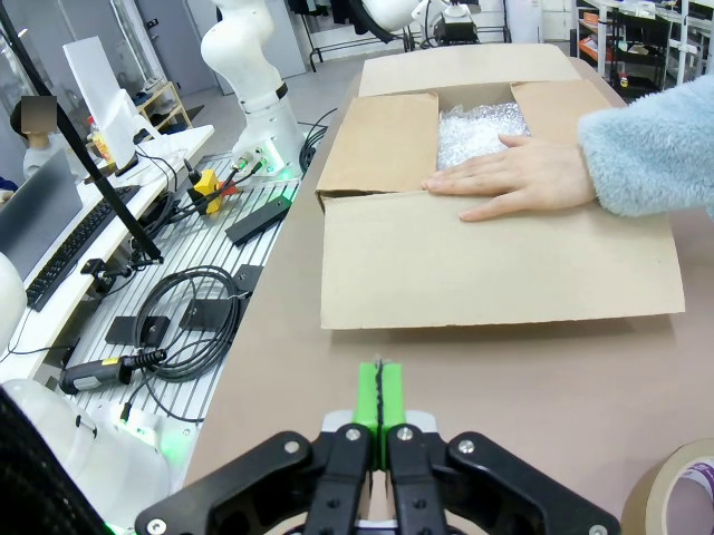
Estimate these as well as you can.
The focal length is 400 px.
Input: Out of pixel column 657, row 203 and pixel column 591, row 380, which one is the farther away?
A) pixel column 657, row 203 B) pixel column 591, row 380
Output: B
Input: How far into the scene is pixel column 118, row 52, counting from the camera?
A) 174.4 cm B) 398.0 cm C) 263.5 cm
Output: C
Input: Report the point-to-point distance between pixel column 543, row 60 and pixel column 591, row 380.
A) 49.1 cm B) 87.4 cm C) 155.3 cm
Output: A
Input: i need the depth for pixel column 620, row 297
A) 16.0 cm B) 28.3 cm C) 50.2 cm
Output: B
